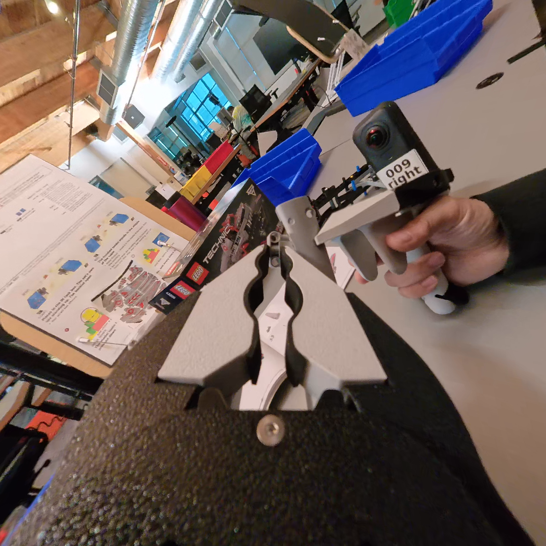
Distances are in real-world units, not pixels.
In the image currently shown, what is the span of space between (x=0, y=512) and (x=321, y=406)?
242.2 cm

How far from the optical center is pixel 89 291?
1.449 feet

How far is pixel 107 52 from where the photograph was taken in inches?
170.22

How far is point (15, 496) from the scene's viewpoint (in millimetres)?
1399

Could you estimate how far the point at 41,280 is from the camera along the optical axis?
0.425 metres

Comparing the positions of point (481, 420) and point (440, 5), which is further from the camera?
point (440, 5)

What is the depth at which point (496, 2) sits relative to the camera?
590 mm

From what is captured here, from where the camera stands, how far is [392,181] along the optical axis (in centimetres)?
24.2

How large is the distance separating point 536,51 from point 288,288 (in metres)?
0.604

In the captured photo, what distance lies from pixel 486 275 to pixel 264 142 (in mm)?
3648

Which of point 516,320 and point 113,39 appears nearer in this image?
point 516,320

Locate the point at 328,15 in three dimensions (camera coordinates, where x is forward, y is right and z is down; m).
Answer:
(1.033, 0.251, -1.161)

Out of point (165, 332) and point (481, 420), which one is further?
point (481, 420)

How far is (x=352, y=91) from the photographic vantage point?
2.198 ft

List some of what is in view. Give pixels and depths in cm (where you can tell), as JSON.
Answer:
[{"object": "set box", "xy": [233, 236], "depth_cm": 44.6}, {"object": "small dark link", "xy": [274, 257]}, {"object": "printed guide", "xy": [74, 251], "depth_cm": 45.5}, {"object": "worktop", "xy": [443, 339], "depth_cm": 20.7}, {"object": "blue bin", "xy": [289, 165], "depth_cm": 71.8}, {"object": "grey connector", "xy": [274, 237], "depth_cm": 14.4}]

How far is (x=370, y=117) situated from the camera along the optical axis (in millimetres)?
222

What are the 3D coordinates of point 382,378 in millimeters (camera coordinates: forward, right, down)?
(64, 31, 30)

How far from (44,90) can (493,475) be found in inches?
264.82
